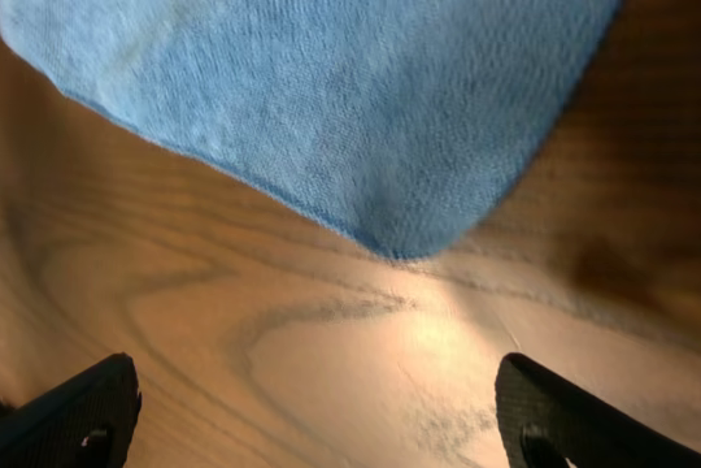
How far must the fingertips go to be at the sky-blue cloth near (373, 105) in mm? 85 mm
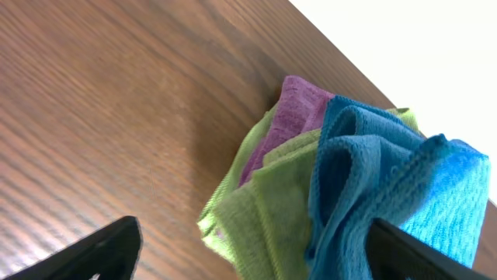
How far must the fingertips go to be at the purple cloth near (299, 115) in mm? 144 mm
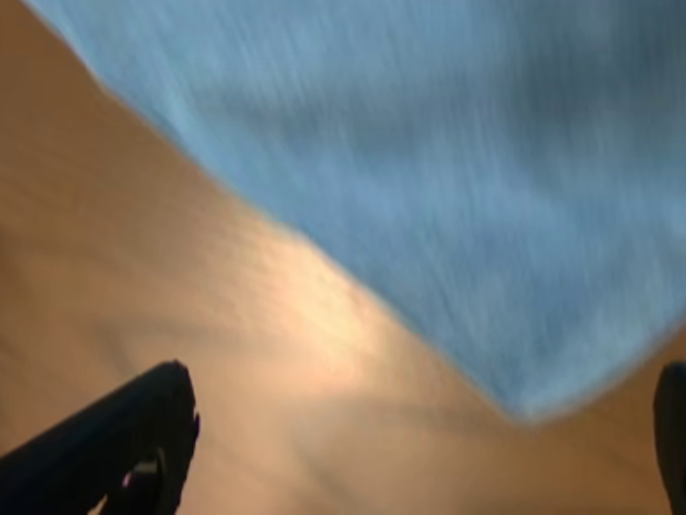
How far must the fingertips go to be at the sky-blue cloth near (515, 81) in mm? 135 mm
